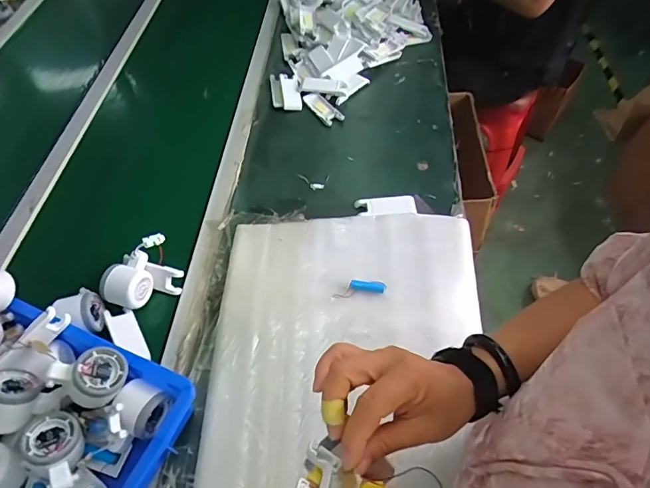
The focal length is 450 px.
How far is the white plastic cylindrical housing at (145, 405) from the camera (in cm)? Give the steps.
Edge pixels: (157, 387), (129, 433)
Physical size: about 6.6 cm
Size in the image = sqrt((157 - 129)^2 + (433 - 387)^2) = 54 px
Depth = focal length * physical size / size in the image = 450 * 6.6 / 54 = 55.0 cm
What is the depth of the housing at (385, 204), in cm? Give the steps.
Edge pixels: (354, 206), (415, 204)
Physical size: about 10.6 cm
Size in the image = sqrt((415 - 354)^2 + (206 - 204)^2) = 61 px
Depth = focal length * physical size / size in the image = 450 * 10.6 / 61 = 78.2 cm
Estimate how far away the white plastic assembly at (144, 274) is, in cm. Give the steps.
Edge pixels: (107, 301), (172, 267)
Physical size: about 11.1 cm
Size in the image = sqrt((172 - 107)^2 + (301 - 267)^2) = 73 px
Depth = focal length * physical size / size in the image = 450 * 11.1 / 73 = 68.4 cm
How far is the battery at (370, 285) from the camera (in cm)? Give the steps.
Edge pixels: (349, 284), (386, 288)
Physical size: about 5.5 cm
Size in the image = sqrt((386 - 349)^2 + (288 - 284)^2) = 37 px
Depth = focal length * physical size / size in the image = 450 * 5.5 / 37 = 66.9 cm
